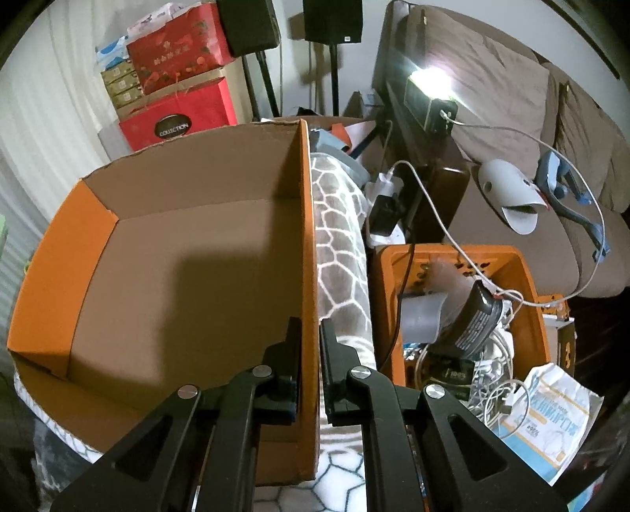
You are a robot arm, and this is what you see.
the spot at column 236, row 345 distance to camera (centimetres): 17.9
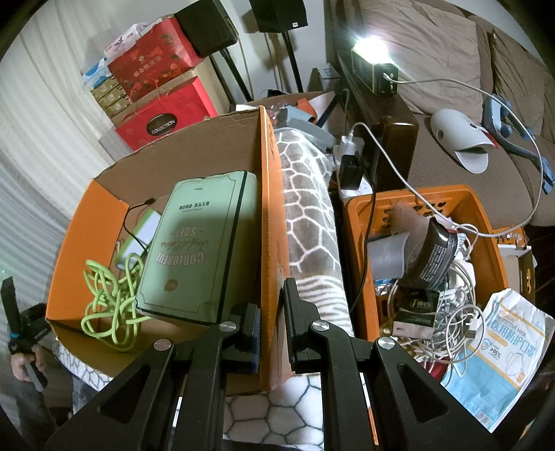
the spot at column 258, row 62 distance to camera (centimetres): 77.5
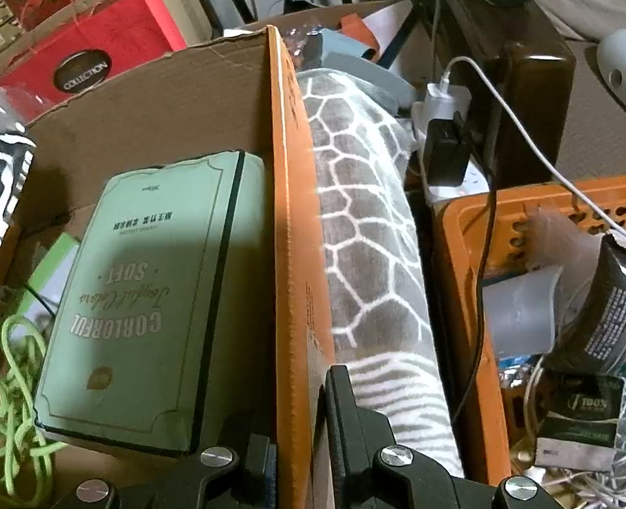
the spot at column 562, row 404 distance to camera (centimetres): 21.3
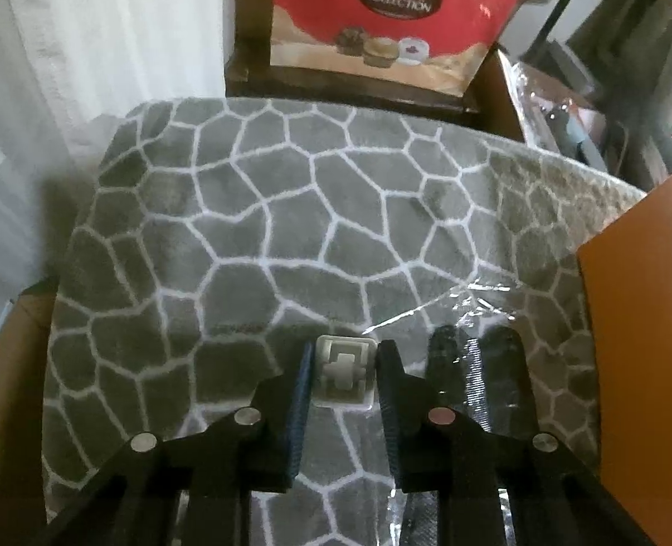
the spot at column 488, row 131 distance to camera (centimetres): 51.3
